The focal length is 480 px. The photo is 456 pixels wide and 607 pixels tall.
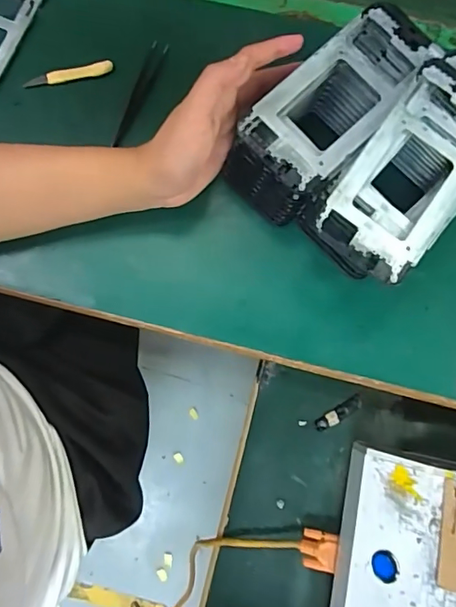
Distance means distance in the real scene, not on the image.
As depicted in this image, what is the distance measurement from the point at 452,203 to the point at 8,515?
369 millimetres

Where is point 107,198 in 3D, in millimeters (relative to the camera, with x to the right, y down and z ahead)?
(-93, -81, 357)

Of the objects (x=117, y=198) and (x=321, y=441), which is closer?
(x=117, y=198)

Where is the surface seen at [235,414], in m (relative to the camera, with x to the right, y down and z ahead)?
(0.014, 0.247, 1.114)

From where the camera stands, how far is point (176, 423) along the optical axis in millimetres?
1110

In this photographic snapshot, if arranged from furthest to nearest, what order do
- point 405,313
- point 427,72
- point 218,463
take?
point 218,463 → point 405,313 → point 427,72

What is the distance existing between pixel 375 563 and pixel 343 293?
22.4 cm

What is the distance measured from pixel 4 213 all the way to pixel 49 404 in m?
0.238

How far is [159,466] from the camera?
1094 mm

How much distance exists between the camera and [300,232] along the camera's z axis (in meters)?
0.404

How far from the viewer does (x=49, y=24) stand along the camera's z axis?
422mm

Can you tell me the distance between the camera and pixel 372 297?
0.401 metres

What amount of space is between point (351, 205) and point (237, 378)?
32.75 inches

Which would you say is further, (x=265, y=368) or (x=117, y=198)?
(x=265, y=368)

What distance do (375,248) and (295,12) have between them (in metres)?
0.259

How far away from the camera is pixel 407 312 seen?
40.3 cm

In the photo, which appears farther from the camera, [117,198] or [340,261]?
[340,261]

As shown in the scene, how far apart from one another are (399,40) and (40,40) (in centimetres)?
31.1

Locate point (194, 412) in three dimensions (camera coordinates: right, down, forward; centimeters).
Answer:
(-8.0, 24.5, 111.6)

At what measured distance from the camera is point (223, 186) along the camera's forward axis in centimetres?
40.4

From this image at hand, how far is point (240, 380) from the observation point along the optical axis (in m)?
1.130

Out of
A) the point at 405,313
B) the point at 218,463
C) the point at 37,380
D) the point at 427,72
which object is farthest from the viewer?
the point at 218,463

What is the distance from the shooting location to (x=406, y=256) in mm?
341
